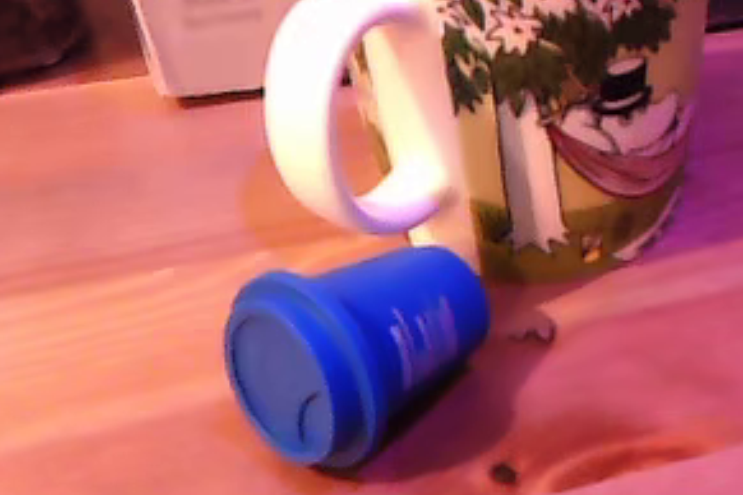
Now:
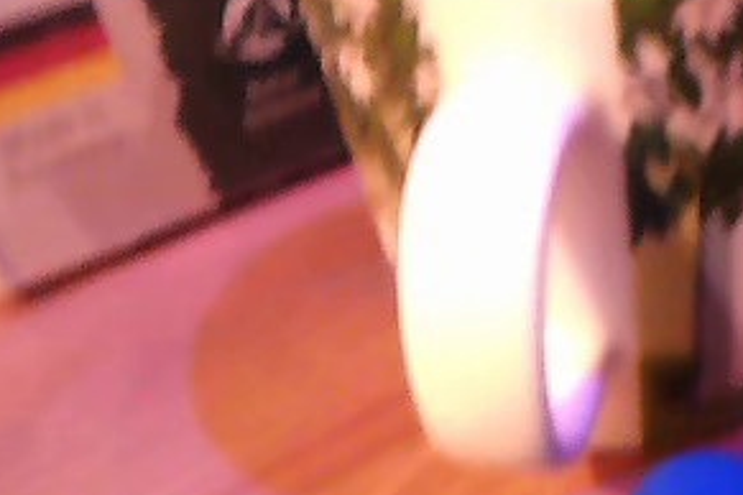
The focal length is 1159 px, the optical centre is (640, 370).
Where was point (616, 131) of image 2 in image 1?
[436, 33]
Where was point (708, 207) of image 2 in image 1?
[499, 100]
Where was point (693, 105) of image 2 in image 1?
[479, 25]
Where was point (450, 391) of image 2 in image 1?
[285, 145]
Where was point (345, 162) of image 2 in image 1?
hidden
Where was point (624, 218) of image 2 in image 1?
[448, 94]
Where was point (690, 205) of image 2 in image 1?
[487, 95]
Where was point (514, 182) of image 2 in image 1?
[335, 32]
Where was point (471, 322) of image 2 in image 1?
[294, 103]
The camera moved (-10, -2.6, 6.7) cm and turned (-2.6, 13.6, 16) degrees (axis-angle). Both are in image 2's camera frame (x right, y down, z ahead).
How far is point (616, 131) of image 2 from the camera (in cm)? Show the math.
In image 1: (436, 33)
Lens distortion: small
Without the rotation = (436, 33) rotated by (2.6, -13.6, -16) degrees = (27, 62)
Parallax in x = 27 - 616 = -589 px
Pixels from centre = 27 - 640 = -613 px
Depth = (focal length · move right - pixels from centre · move ahead) / parallax = (1159 · (-10) - (-613) · 6.7) / (-589) = (-11590 - (-4107.1)) / (-589) = -7482.9 / (-589) = 12.7 cm
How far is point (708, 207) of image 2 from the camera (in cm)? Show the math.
In image 1: (499, 100)
Lens distortion: small
Without the rotation = (499, 100) rotated by (2.6, -13.6, -16) degrees = (121, 118)
Parallax in x = 121 - 708 = -587 px
Pixels from centre = 121 - 640 = -519 px
Depth = (focal length · move right - pixels from centre · move ahead) / parallax = (1159 · (-10) - (-519) · 6.7) / (-587) = (-11590 - (-3477.3)) / (-587) = -8112.7 / (-587) = 13.8 cm
